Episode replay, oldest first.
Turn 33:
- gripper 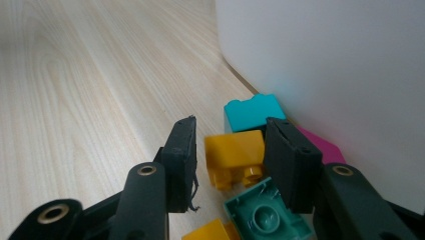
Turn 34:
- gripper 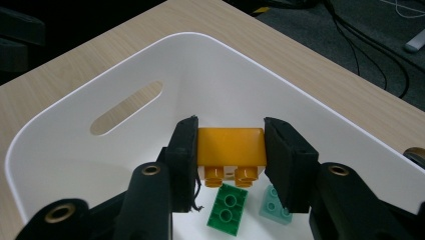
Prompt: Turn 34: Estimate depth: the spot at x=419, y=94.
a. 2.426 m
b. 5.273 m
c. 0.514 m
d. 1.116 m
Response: d

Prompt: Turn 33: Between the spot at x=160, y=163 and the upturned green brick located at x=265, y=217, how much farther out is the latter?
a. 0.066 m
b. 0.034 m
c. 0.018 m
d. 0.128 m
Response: b

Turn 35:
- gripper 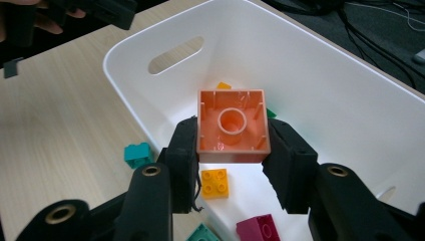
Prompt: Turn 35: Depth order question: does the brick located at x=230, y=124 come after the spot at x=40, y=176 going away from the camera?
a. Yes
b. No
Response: b

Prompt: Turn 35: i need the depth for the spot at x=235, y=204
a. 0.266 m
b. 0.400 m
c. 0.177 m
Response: a

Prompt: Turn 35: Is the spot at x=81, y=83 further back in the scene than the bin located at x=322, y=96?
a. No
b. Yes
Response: b

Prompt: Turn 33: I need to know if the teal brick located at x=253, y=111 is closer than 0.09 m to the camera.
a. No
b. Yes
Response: a

